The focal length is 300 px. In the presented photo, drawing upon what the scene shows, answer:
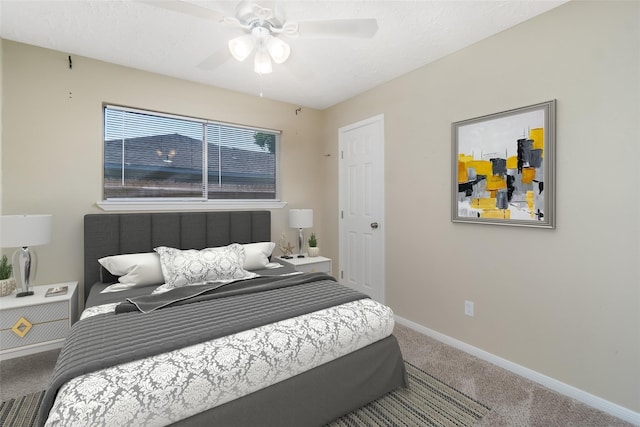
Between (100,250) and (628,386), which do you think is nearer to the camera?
(628,386)

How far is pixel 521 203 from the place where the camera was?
2.27 meters

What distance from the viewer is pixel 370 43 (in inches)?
99.3

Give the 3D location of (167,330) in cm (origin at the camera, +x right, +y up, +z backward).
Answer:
(-79, -61, -156)

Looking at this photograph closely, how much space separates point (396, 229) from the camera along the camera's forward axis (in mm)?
3301

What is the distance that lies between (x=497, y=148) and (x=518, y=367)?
66.9 inches

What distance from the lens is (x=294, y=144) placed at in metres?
4.13

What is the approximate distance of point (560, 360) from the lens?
2.10m

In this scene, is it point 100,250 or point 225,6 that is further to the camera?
point 100,250

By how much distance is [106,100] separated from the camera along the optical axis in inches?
114

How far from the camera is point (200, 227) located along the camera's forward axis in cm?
328

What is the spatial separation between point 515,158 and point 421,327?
1.80 metres

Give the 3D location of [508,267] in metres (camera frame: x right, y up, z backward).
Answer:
(1.49, -0.43, -2.38)

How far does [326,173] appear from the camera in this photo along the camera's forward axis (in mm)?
4344

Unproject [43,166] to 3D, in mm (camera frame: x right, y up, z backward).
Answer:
(-2438, 414, -2660)

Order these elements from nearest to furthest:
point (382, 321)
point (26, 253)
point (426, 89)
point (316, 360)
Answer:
point (316, 360)
point (382, 321)
point (26, 253)
point (426, 89)

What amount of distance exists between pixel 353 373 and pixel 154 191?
108 inches

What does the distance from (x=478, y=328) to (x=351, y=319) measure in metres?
1.41

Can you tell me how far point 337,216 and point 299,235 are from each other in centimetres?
63

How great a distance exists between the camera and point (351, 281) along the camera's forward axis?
13.0ft

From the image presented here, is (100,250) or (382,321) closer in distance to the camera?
(382,321)

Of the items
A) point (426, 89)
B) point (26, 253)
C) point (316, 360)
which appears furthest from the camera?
point (426, 89)

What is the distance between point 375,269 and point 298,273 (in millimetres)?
1231
